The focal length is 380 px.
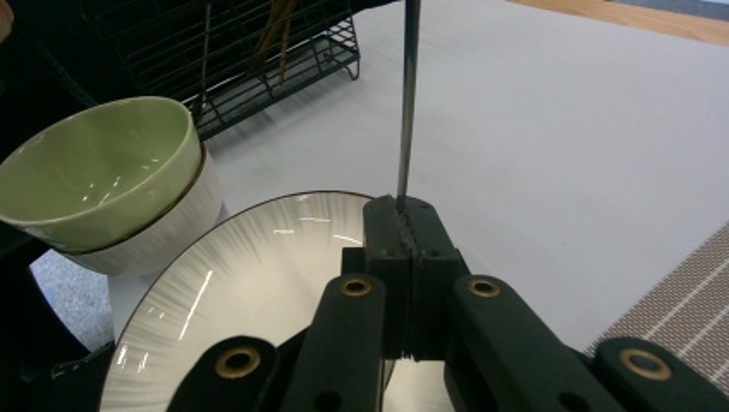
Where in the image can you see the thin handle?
[410, 95]

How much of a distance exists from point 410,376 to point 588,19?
1.312ft

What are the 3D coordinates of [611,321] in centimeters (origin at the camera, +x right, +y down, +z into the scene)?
(12.3, 5.8, 18.3)

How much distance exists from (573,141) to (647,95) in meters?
0.077

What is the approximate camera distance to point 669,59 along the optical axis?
0.307 m

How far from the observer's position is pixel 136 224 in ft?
0.700

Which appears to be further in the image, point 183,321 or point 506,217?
point 506,217

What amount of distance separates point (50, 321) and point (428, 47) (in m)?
0.533

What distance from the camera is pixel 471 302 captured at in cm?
6.7

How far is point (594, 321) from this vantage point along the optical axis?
0.608 feet

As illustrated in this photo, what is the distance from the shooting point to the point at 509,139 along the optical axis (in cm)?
28.7

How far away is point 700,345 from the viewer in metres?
0.168

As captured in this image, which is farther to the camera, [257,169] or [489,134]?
[257,169]

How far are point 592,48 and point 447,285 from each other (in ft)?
1.197

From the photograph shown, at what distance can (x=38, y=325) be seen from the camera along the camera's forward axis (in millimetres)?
413

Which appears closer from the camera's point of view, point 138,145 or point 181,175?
point 181,175

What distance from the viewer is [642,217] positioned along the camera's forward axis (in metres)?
0.217

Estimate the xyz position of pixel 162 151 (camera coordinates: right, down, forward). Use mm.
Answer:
(-154, -41, 286)
